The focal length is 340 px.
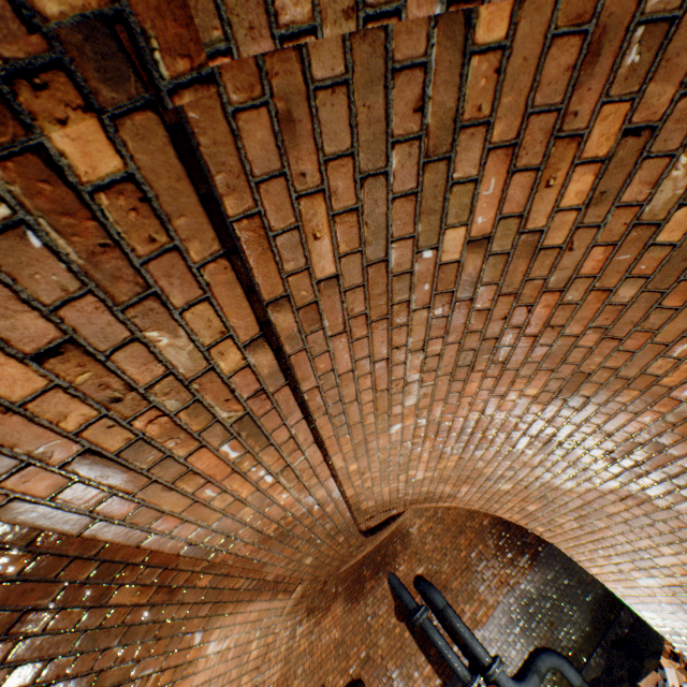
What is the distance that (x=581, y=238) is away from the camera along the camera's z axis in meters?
1.23

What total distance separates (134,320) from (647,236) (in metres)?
1.62

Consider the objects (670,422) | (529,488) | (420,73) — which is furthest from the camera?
(529,488)

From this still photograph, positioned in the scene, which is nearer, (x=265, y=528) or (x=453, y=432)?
(x=265, y=528)

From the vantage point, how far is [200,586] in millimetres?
2170

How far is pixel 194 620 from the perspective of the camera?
2.28 metres

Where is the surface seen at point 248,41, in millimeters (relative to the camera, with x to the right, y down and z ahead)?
(-173, -551, 626)

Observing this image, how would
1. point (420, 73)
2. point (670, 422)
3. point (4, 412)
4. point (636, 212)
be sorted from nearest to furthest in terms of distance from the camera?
point (4, 412), point (420, 73), point (636, 212), point (670, 422)

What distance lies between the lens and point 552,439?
2.59 meters

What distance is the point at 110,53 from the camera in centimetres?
52

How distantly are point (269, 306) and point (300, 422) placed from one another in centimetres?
65

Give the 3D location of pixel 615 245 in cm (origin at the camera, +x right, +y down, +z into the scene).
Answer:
(99, -36, 124)

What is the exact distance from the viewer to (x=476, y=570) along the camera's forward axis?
8000mm

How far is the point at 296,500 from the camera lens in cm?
219

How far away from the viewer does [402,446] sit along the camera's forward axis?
2787 mm

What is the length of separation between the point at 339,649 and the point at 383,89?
801 cm

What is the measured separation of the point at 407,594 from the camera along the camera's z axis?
7.06m

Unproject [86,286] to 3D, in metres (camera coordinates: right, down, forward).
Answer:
(-0.50, -0.11, 0.67)

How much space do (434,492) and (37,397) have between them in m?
4.32

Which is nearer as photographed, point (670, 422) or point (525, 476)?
point (670, 422)

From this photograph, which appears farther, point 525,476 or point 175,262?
point 525,476

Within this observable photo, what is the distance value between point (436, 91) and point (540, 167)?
42 cm

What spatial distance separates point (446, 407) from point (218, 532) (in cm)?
154
